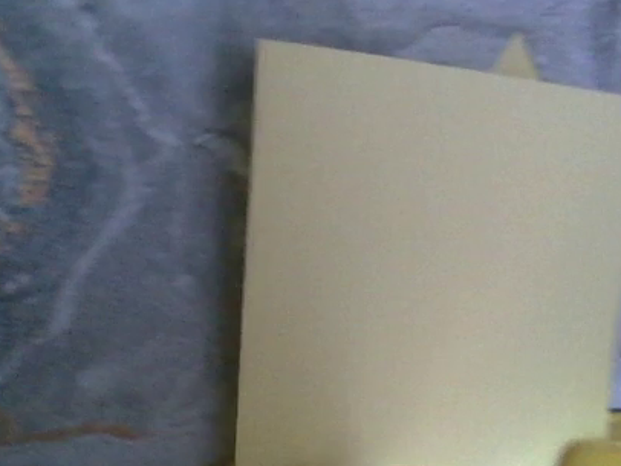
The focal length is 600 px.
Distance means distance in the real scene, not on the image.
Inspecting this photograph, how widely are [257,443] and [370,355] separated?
0.92 inches

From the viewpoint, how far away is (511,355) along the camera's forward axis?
11.7cm

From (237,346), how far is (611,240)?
90 mm

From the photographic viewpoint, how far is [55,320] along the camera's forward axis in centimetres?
6.6

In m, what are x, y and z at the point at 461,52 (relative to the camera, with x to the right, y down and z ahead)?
(0.027, -0.033, 0.109)

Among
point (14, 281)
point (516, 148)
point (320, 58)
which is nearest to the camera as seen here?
point (14, 281)

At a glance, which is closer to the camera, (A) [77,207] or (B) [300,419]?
(A) [77,207]

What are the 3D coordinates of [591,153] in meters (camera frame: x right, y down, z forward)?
(0.057, -0.016, 0.121)

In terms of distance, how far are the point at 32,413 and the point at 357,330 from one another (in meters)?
0.048

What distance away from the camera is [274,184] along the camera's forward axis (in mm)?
82

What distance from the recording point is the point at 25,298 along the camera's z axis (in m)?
0.063

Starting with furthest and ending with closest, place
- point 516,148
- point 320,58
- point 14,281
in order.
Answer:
point 516,148, point 320,58, point 14,281

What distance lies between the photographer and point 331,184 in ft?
0.288

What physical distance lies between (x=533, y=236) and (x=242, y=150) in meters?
0.064

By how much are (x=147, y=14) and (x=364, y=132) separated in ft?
0.116

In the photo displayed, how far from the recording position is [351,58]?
86mm

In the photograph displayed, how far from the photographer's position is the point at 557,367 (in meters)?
0.126

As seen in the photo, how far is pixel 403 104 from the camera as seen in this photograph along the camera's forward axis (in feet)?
0.306

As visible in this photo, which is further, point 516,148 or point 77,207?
point 516,148

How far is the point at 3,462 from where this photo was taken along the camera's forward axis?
6.4cm

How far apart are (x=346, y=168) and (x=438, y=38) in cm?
3.2

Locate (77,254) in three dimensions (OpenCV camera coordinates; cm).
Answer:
(-2.5, 0.2, 6.6)

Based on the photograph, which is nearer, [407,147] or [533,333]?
[407,147]
